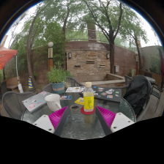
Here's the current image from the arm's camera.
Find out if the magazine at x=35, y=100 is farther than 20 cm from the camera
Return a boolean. True
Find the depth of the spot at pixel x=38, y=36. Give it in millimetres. Approx. 2028 mm
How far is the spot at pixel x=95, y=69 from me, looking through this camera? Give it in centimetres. Approx. 358.1 cm
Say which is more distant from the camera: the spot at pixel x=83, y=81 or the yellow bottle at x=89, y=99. The spot at pixel x=83, y=81
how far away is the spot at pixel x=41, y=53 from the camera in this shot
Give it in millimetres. Approx. 2452 mm
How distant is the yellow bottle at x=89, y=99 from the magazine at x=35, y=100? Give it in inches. Approx. 14.7 in
